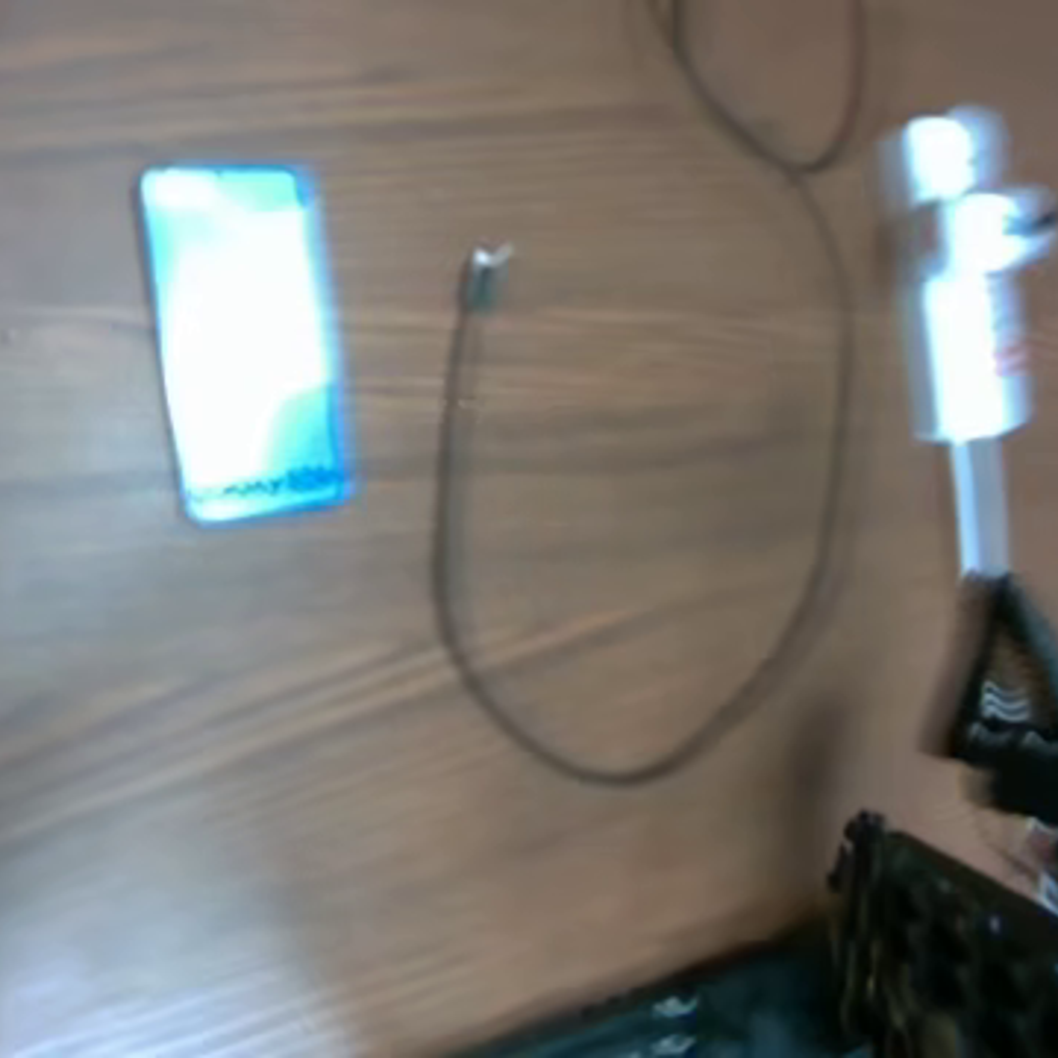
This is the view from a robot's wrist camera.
Prompt: How much is the width of the phone at [230, 216], in inches? No need to be exact. Write numbers in words.
Response: three inches

Prompt: What would a ruler say the phone at [230, 216] is, lengthwise, in inches? No need to be exact. Write numbers in words.
Response: six inches

